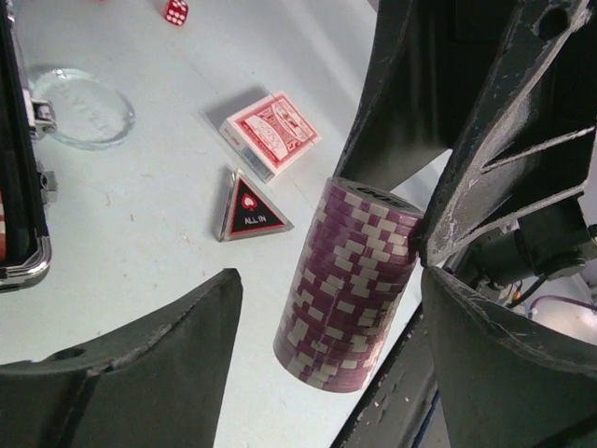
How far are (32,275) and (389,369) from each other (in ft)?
0.932

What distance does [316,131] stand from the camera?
1.371 feet

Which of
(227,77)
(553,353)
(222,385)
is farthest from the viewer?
(227,77)

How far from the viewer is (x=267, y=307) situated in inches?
12.51

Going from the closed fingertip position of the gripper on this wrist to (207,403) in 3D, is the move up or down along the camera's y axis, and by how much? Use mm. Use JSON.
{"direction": "down", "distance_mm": 31}

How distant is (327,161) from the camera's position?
43.8cm

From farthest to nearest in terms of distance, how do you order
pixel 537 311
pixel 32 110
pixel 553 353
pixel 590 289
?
pixel 590 289 → pixel 537 311 → pixel 32 110 → pixel 553 353

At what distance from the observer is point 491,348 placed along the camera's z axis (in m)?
0.078

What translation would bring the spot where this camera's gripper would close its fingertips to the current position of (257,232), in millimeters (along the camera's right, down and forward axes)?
(-44, -11, 187)

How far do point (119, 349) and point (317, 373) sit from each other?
2.97 inches

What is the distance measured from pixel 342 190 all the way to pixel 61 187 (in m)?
0.220

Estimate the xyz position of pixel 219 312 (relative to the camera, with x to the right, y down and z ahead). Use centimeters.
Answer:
(-2.3, 2.6, 12.2)

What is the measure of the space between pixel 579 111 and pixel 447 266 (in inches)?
14.60

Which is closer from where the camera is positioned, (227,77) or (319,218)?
(319,218)

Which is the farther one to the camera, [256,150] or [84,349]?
[256,150]

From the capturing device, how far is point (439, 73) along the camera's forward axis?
161 millimetres

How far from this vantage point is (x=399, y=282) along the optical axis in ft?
0.423

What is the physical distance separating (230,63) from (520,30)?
34.3 cm

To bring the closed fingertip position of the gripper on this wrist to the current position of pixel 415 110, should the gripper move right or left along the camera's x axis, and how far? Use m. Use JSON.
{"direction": "right", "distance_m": 0.037}

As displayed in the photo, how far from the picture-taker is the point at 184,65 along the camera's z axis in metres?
0.376

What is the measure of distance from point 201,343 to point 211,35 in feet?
1.272

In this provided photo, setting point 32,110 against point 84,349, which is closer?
point 84,349

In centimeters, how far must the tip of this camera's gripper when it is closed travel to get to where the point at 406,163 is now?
5.9

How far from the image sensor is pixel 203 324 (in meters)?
0.107

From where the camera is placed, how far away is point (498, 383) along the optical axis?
0.074m

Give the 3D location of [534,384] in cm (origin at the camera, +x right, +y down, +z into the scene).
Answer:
(3.8, 2.6, 6.1)

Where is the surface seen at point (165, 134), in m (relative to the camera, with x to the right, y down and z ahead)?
(-0.106, -0.072, 0.333)
